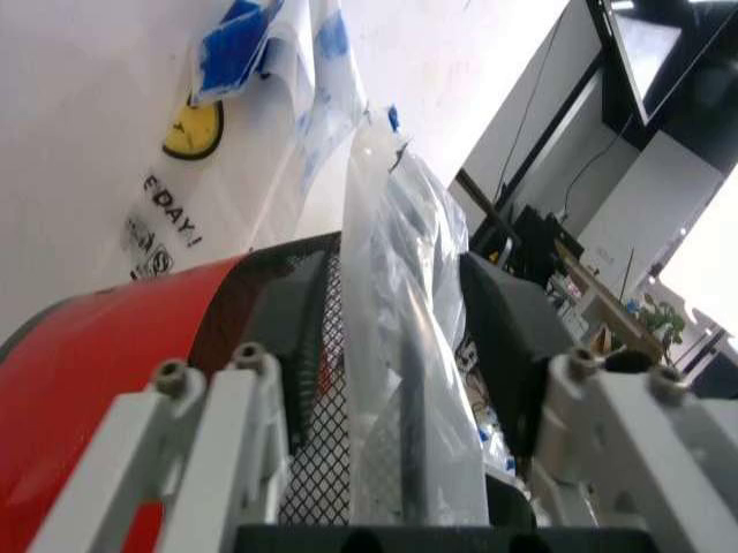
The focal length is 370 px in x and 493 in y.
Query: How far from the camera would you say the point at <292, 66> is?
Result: Roughly 0.287 meters.
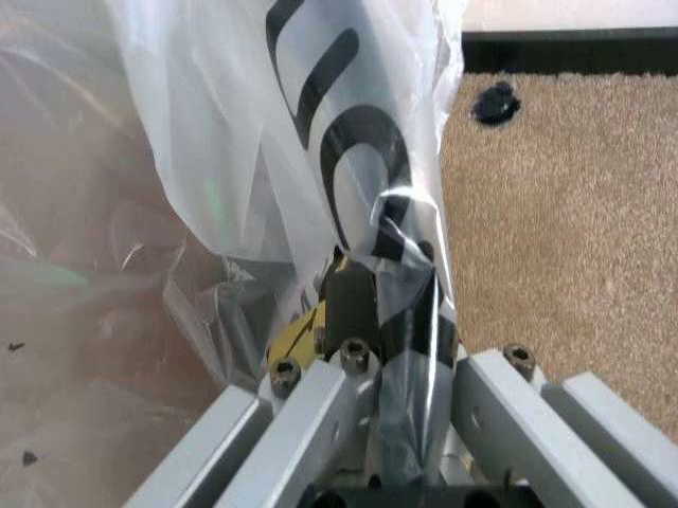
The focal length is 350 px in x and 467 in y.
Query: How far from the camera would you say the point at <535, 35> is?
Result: Roughly 0.409 meters.
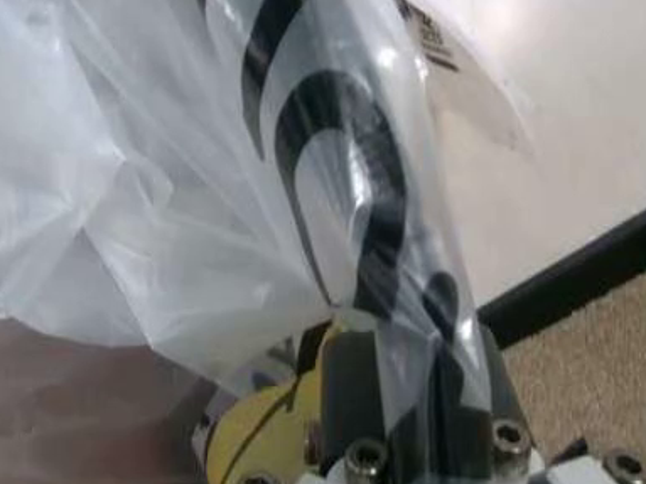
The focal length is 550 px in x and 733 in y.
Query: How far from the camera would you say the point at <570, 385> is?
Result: Roughly 0.476 meters.
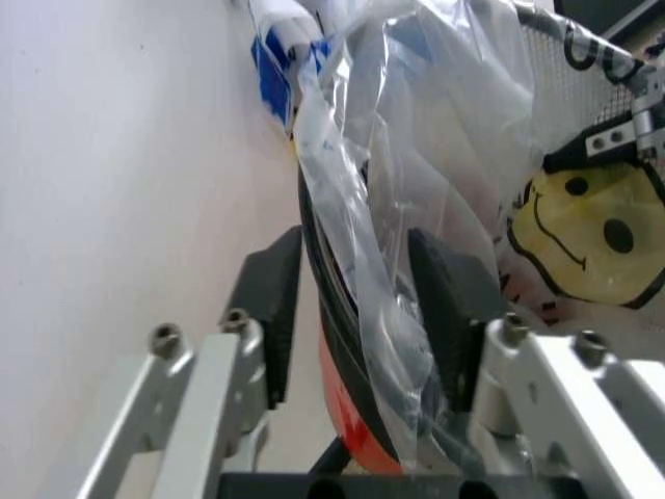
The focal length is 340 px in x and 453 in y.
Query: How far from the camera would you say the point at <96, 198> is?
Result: Roughly 0.350 meters.
